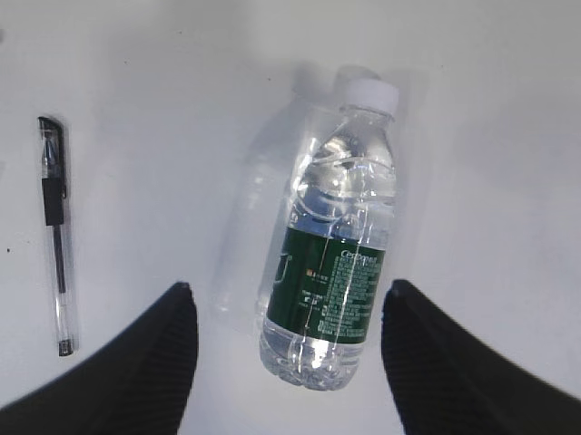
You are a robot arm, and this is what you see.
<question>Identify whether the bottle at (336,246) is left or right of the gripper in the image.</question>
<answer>Right.</answer>
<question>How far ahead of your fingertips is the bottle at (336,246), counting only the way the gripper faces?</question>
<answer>~105 mm.</answer>
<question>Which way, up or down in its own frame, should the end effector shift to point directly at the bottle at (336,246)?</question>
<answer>Down.</answer>
